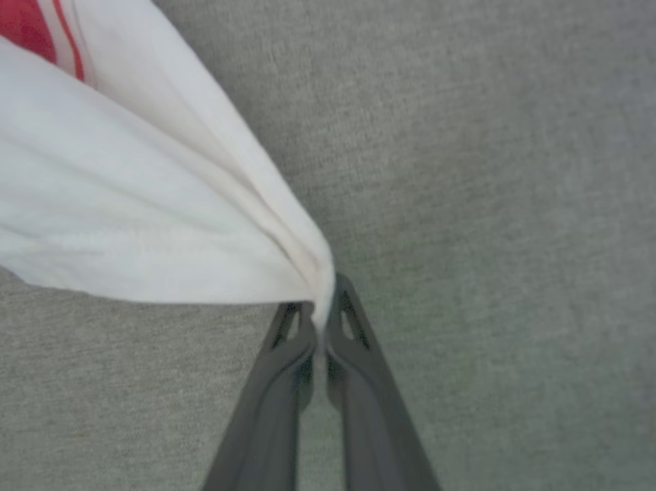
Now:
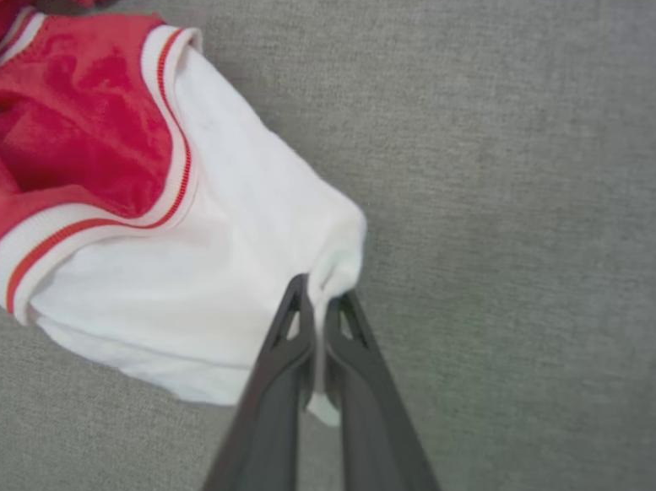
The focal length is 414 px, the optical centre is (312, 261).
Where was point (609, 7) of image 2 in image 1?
out of view
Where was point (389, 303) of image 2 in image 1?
[33, 309]
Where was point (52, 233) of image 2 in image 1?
moved
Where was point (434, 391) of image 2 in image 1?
[102, 381]
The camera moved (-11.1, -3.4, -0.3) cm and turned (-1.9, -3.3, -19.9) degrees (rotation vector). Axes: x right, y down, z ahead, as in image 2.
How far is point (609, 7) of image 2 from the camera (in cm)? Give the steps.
Match in image 1: out of view, so can't triangulate
Depth ≈ 13.4 cm
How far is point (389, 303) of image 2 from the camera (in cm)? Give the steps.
Match in image 1: (33, 309)
Lens distortion: small
Corrected for the turn = (33, 309) rotated by (1.9, 3.3, 19.9) degrees = (69, 204)
Parallax in x = 69 − 389 = -320 px
Pixels from centre = 69 − 312 = -243 px
Depth = (focal length × move right − pixels from centre × move ahead) ÷ parallax = (414 × (-11.1) − (-243) × (-0.3)) ÷ (-320) = (-4595.4 − 72.9) ÷ (-320) = -4668.3 ÷ (-320) = 14.6 cm
